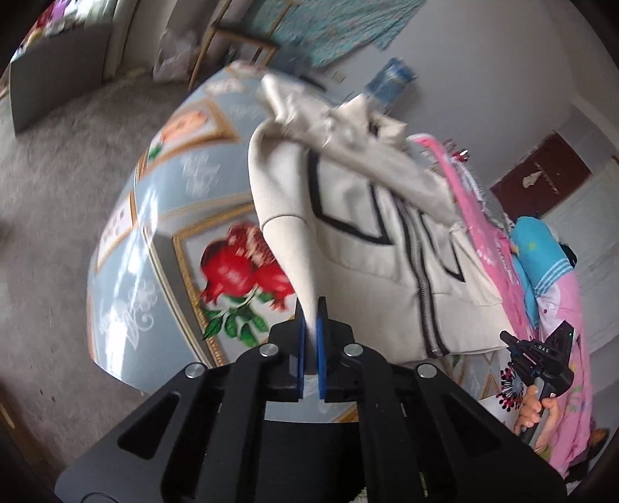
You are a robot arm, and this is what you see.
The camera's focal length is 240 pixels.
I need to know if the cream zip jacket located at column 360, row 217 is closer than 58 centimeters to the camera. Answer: Yes
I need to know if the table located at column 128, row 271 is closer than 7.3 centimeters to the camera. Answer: No
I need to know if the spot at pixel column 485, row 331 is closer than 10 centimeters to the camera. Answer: No
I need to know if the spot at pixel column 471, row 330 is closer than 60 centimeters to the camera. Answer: Yes
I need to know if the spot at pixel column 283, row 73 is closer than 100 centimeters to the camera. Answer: No
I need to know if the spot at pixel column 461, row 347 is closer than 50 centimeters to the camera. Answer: Yes
